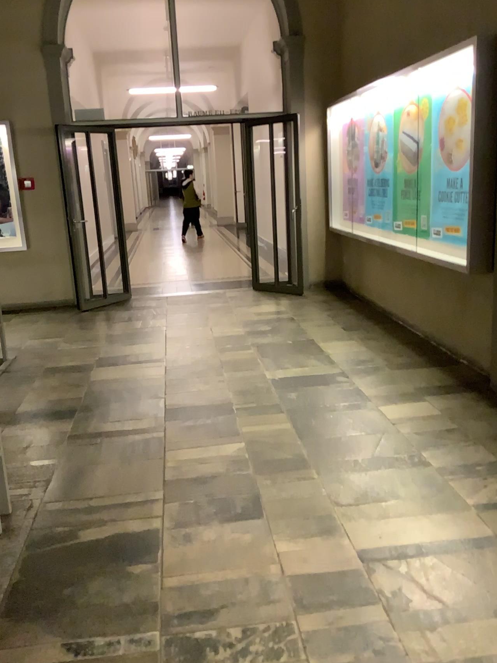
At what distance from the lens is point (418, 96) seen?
16.0ft

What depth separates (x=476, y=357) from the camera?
4.25 m

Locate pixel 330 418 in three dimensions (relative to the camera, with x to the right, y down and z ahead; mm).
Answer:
(490, 521, 3737)

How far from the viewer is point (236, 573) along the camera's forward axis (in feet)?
7.71

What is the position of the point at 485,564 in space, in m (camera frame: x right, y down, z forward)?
(0.87, 0.86, 2.31)

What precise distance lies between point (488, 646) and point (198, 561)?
1.05 m

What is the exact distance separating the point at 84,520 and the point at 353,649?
4.35 ft

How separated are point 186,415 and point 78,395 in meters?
0.92

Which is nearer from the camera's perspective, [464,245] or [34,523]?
[34,523]

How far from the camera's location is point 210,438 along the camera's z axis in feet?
11.6

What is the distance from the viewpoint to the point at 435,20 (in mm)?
4548

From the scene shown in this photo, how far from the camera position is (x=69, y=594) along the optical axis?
89.7 inches

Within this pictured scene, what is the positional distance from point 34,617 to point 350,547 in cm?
119

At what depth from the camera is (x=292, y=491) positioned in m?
2.92

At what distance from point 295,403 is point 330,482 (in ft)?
3.47

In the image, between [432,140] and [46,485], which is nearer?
[46,485]

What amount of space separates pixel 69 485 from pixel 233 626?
1.31 m

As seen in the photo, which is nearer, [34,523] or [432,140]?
[34,523]

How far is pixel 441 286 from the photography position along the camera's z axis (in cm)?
472

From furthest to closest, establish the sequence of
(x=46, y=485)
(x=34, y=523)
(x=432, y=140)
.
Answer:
(x=432, y=140) → (x=46, y=485) → (x=34, y=523)

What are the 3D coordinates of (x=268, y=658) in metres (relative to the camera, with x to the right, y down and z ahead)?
(0.06, 1.00, 1.93)

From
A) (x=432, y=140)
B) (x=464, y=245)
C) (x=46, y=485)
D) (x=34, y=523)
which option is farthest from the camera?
(x=432, y=140)

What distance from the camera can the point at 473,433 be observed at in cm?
344
